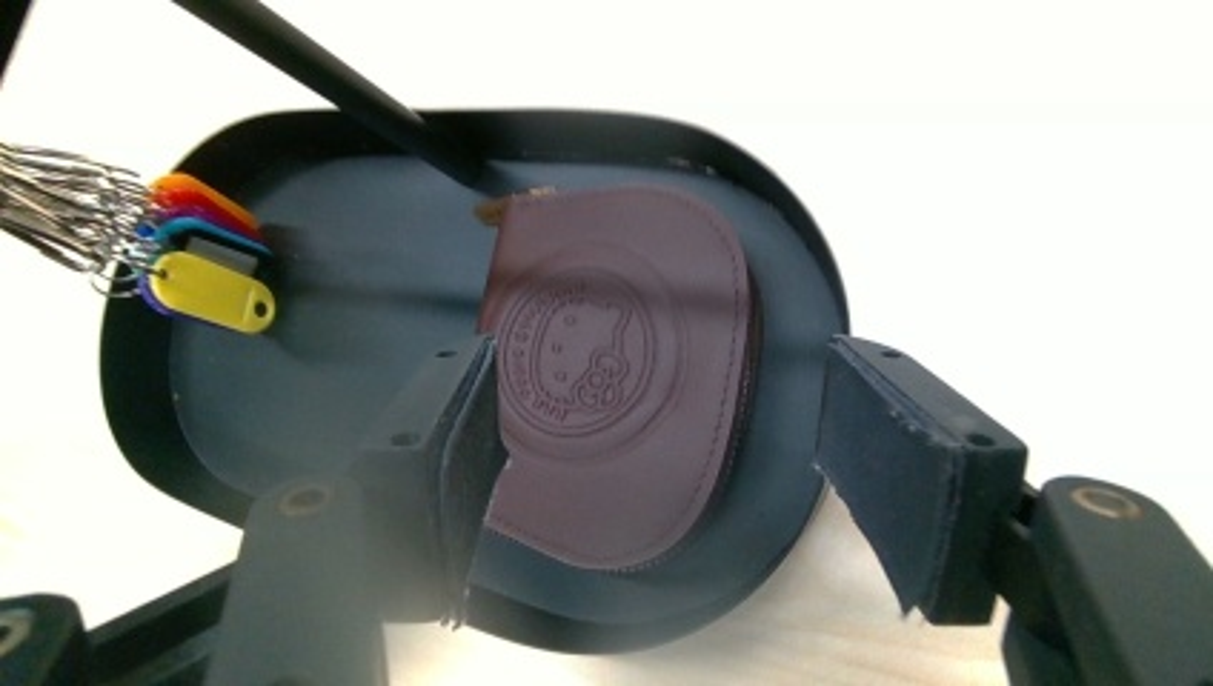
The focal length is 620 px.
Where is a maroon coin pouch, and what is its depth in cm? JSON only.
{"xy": [622, 387], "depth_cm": 17.2}
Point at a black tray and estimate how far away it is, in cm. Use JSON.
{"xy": [170, 415], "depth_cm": 26.9}
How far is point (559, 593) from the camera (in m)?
0.188
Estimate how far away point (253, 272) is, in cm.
25.3
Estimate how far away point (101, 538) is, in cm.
27.1
